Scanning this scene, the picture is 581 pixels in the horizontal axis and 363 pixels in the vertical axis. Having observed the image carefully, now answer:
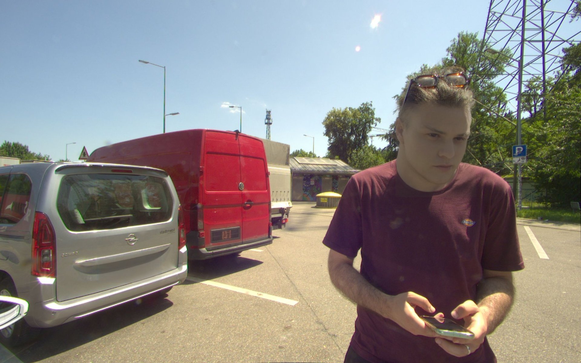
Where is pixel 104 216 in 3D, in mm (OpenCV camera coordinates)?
(-1999, 302, 3193)

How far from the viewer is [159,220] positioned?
12.1 feet

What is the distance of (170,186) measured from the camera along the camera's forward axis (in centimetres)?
389

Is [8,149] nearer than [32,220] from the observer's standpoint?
No

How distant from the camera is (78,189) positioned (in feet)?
10.2

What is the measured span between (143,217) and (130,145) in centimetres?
348

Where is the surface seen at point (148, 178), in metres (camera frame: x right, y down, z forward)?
(-1.75, -0.10, 3.65)

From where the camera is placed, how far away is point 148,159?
581cm

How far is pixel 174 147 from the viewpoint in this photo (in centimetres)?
536

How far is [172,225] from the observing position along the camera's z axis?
3.82 meters

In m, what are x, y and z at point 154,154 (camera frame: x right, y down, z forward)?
(-2.60, -0.59, 5.67)

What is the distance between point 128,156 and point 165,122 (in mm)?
22952

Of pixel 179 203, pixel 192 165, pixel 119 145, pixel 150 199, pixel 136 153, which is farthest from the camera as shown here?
pixel 119 145

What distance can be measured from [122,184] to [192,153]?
1798mm

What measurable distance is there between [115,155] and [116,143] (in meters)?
0.39

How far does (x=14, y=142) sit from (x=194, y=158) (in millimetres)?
88039

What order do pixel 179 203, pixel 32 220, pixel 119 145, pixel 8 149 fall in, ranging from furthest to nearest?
1. pixel 8 149
2. pixel 119 145
3. pixel 179 203
4. pixel 32 220

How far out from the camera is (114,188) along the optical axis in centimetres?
319

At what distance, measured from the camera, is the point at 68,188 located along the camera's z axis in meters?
2.92

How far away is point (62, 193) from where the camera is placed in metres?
2.85

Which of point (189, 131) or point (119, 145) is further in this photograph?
point (119, 145)

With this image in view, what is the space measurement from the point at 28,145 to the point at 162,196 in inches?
3519

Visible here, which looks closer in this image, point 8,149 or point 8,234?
point 8,234
